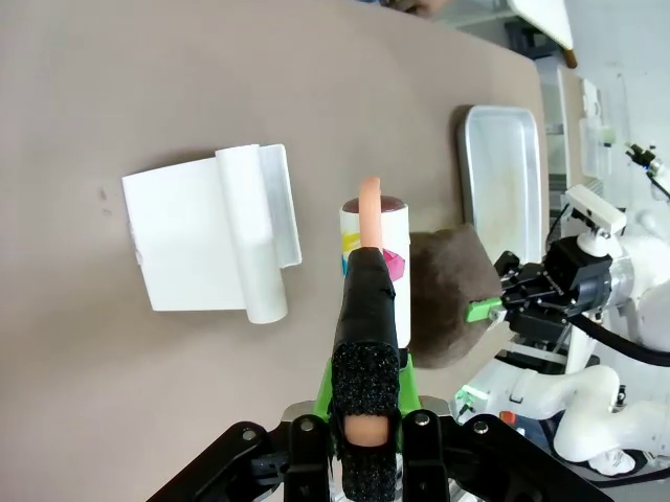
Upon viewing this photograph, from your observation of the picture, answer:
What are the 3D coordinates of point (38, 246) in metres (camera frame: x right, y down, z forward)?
(-0.203, -0.007, 0.204)

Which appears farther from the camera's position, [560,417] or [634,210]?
[634,210]

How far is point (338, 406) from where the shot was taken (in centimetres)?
10.5

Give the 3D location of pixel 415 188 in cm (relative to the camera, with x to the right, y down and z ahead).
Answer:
(9.7, -8.4, 45.7)

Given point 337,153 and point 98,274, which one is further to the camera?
point 337,153

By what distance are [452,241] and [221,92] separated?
0.811 feet

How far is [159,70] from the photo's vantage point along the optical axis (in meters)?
0.243

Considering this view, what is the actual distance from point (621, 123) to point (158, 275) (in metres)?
3.823

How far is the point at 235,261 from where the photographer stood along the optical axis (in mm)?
236

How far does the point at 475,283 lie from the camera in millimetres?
354

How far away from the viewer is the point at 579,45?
8.710ft

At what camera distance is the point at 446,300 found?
36.5 cm

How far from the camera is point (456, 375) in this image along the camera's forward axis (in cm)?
60.0

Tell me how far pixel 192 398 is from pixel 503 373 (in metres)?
0.772

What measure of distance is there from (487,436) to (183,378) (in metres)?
0.265

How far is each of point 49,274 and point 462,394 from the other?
35.31 inches

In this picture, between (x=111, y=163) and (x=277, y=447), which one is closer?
(x=277, y=447)

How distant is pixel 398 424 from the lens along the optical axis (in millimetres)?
104

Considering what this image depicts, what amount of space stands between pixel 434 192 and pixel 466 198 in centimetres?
6.2

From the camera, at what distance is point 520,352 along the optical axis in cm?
208.3

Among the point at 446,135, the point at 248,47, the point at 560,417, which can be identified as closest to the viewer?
the point at 248,47

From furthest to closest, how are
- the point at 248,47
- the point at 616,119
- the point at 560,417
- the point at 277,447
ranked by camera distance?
1. the point at 616,119
2. the point at 560,417
3. the point at 248,47
4. the point at 277,447

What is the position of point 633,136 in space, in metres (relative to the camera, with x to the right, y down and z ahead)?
(2.699, -1.095, 2.571)
